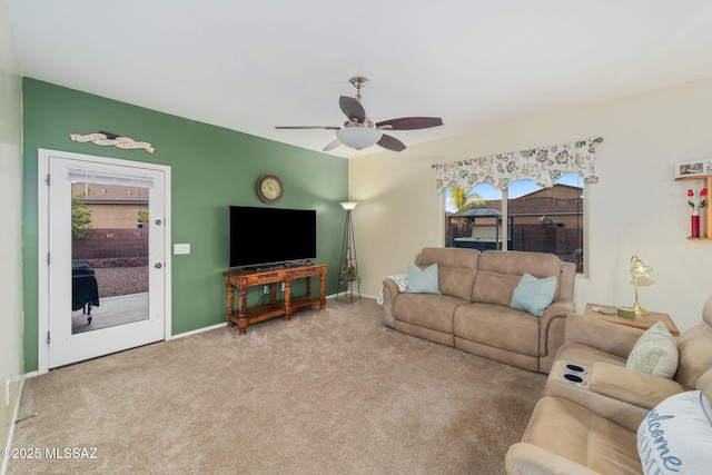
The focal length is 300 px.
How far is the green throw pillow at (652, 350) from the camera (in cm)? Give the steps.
Endpoints: (661, 321), (647, 374)
Actual span ≈ 28.6 cm
Span in pixels = √((661 − 647)² + (374 − 321)²) = 55 px
Depth = focal length × actual span ÷ span in pixels = 300 × 28.6 ÷ 55 = 156.0 cm
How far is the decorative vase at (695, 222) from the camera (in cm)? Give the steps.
Endpoints: (695, 210), (695, 237)
Actual span ≈ 25.0 cm
Span in pixels = 237 − 210 = 27 px
Depth = focal length × actual span ÷ span in pixels = 300 × 25.0 ÷ 27 = 277.8 cm
